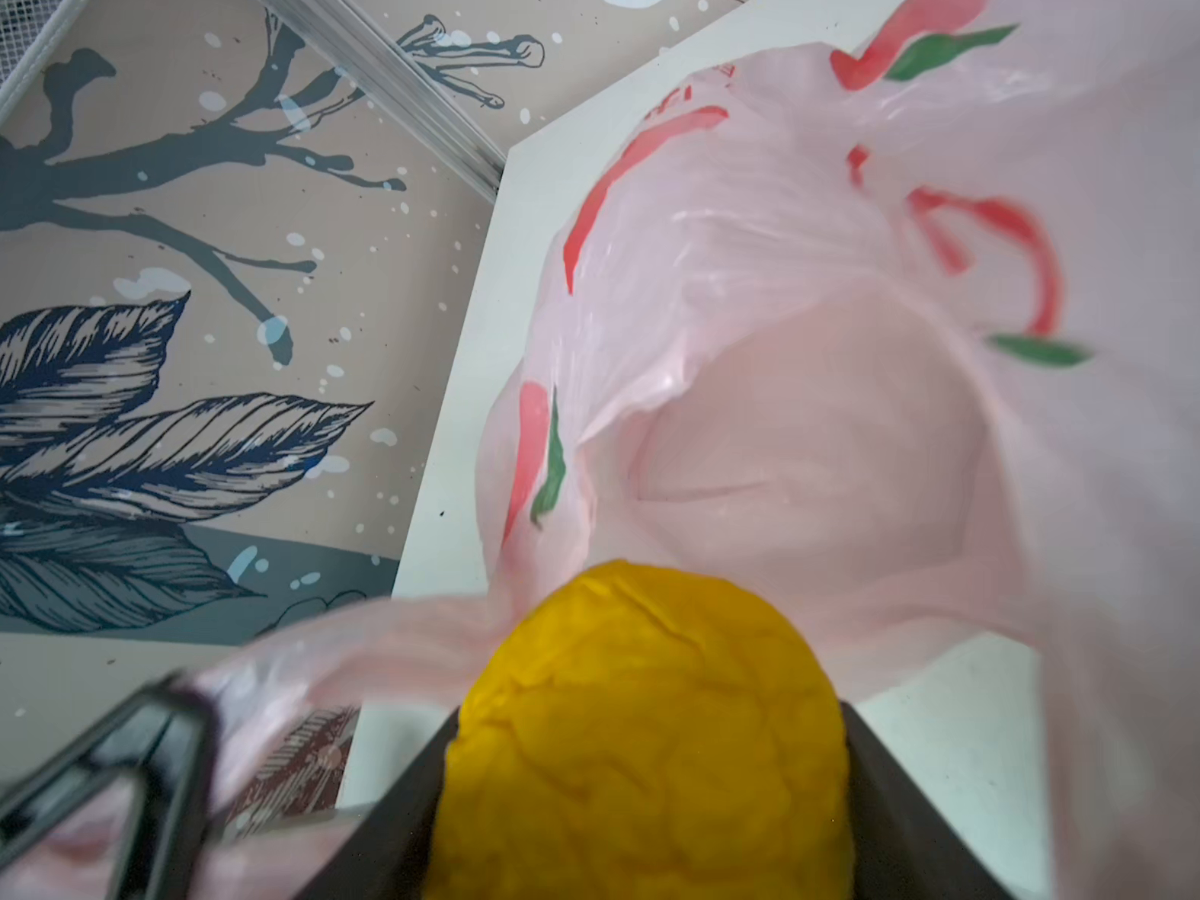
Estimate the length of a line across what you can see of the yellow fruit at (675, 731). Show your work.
Real span ≈ 5.6 cm
Edges: (459, 731), (843, 731)
Span in pixels = 843 - 459 = 384 px
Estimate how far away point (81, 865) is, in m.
0.095
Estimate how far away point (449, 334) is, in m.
0.619
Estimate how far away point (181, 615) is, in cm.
40.5
